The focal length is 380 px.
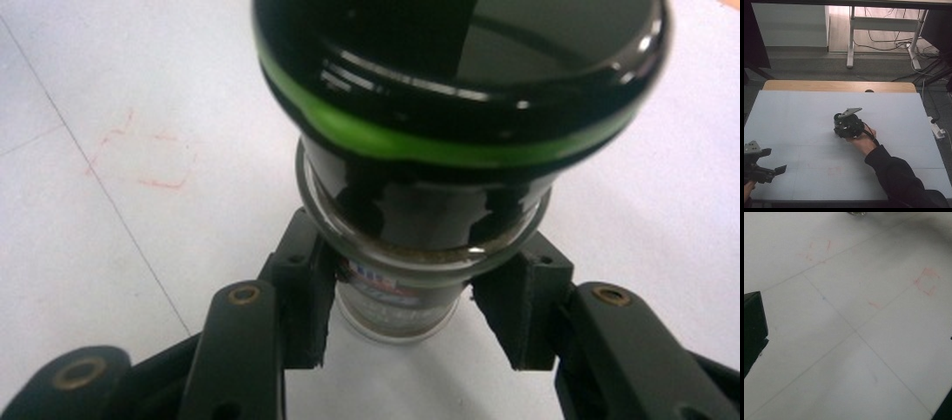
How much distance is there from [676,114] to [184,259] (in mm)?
211

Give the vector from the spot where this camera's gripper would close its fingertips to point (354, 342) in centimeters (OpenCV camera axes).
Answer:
(-1.3, 3.3, 0.8)

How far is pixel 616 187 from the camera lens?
0.148 m

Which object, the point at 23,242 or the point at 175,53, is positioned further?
the point at 175,53

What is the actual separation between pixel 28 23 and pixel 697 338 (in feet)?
1.049

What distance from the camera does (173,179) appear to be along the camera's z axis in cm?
15.1

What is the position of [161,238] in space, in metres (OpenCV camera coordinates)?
(-0.076, 0.010, 0.139)

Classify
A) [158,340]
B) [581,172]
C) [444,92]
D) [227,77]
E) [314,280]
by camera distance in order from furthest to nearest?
[227,77]
[581,172]
[158,340]
[314,280]
[444,92]

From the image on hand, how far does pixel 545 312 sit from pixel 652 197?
0.109 metres

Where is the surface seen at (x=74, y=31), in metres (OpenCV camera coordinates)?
(-0.150, -0.091, 0.191)

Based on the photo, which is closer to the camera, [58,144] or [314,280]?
[314,280]

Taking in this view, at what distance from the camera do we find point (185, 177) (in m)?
0.151

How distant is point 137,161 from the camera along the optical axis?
15.5 cm

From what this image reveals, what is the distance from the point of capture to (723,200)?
0.476ft

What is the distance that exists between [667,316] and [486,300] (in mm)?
80

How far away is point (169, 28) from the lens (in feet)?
0.628

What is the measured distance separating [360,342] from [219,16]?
17.8 centimetres

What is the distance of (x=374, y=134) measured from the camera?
1.49 inches

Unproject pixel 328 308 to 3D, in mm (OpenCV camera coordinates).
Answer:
(-9, 22, 86)

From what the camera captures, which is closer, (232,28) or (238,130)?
(238,130)

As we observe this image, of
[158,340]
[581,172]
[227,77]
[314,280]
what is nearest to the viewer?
[314,280]

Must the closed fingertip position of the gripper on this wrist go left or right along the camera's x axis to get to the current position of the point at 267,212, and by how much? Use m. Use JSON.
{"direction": "left", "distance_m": 0.047}

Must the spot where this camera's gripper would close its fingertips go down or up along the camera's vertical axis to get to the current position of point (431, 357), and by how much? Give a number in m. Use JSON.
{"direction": "down", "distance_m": 0.038}

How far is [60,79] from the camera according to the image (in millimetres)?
176

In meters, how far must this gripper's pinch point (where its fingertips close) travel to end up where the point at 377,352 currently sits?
0.038

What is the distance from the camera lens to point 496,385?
11.6 cm

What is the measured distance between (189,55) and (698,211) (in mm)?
229
